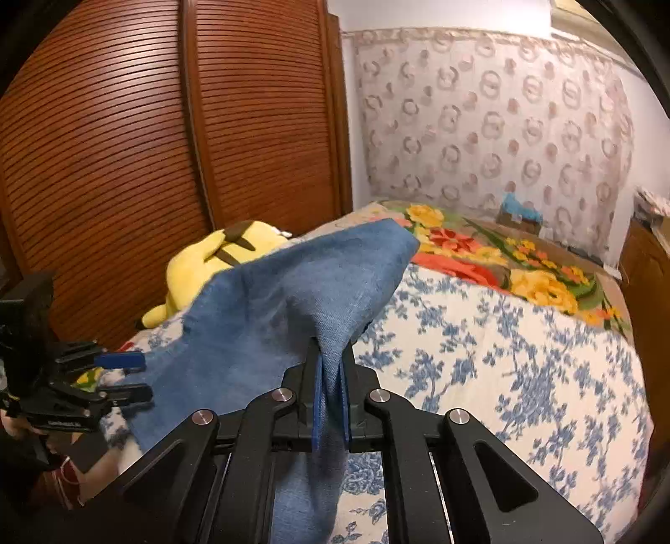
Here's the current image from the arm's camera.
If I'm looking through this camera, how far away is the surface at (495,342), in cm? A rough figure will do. I'd estimate 25 cm.
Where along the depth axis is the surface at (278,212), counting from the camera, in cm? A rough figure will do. Close to 103 cm.
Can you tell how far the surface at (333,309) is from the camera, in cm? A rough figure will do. The depth is 12 cm.
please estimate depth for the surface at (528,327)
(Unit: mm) About 251 mm.
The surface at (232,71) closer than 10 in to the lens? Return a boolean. False
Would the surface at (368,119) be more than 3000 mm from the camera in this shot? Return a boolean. False
